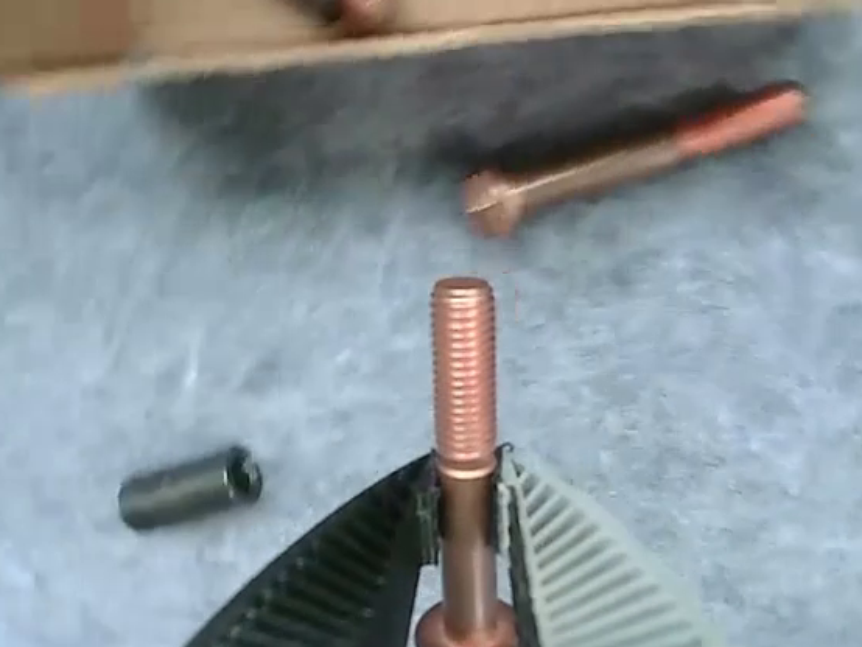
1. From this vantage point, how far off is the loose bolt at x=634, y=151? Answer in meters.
0.162
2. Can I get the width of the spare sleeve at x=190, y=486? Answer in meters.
0.016
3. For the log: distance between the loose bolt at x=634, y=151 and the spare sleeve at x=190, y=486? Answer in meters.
0.142
